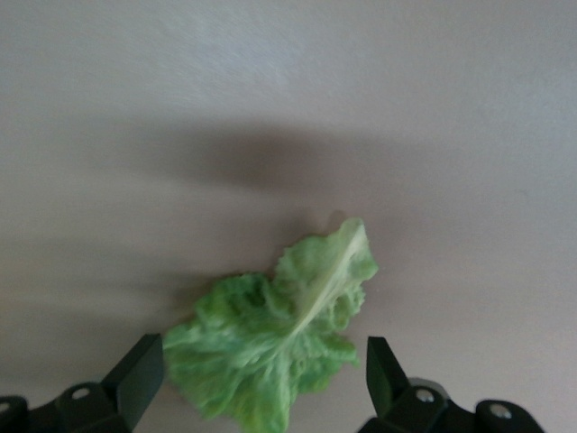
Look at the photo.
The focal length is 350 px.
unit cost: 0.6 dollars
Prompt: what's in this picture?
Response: a ruffled green leaf lies on a plain pale surface between two black gripper fingers.

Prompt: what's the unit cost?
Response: 0.6 dollars

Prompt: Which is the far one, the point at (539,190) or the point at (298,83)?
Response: the point at (539,190)

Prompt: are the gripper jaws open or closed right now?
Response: the gripper jaws are open.

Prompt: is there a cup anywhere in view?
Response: no, there isn't

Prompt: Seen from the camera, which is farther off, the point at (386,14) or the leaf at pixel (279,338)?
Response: the leaf at pixel (279,338)

